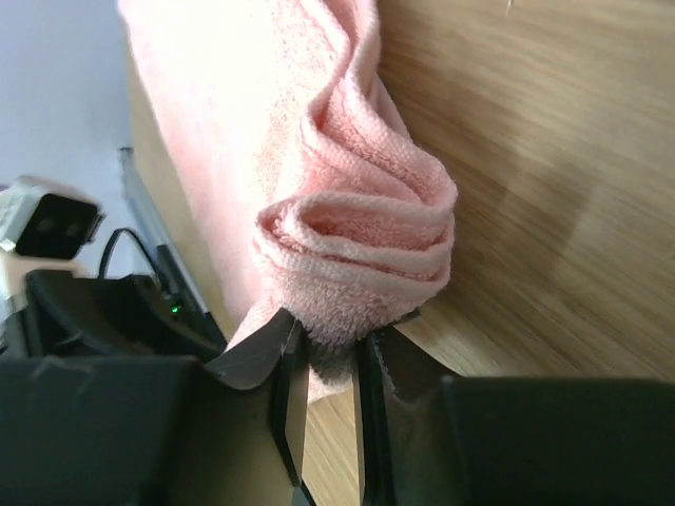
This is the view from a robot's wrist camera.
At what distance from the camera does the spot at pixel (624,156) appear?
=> 8.3 cm.
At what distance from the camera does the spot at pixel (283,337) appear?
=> 10.0 cm.
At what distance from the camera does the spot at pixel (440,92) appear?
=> 11.8 cm.
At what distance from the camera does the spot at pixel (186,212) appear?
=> 36.9 cm.
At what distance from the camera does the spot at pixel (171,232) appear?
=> 43.3 cm.
